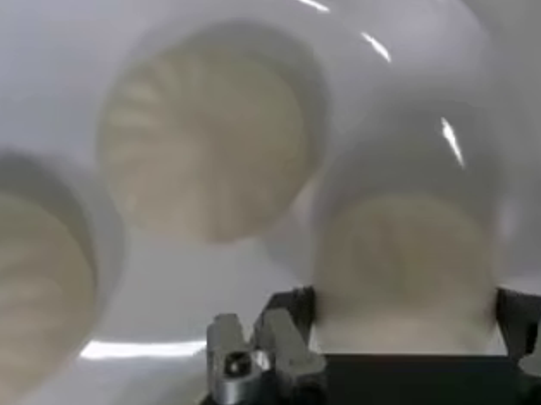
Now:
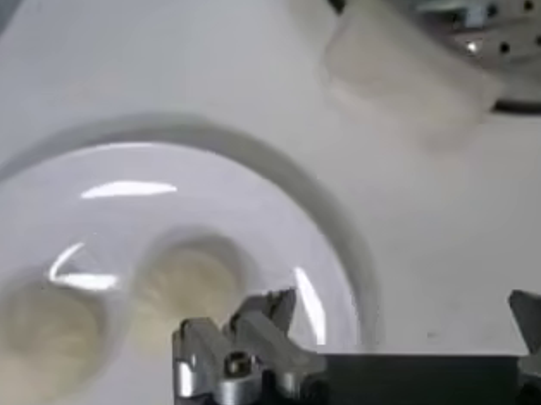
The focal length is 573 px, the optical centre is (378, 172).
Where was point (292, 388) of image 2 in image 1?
on the gripper
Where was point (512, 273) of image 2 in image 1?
out of view
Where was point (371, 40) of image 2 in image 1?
out of view
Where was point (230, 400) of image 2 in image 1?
on the gripper
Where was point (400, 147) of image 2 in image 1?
out of view
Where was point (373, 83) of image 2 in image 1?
out of view
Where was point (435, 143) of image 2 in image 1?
out of view
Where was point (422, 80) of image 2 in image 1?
out of view
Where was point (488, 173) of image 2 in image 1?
out of view
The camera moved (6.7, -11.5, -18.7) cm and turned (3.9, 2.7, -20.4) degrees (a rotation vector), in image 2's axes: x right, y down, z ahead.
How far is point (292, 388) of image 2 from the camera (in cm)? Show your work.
In image 1: it moves with the camera, so can't triangulate
Estimated depth ~ 14.6 cm
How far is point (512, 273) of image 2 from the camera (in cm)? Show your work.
In image 1: out of view, so can't triangulate
Estimated depth ~ 48.8 cm
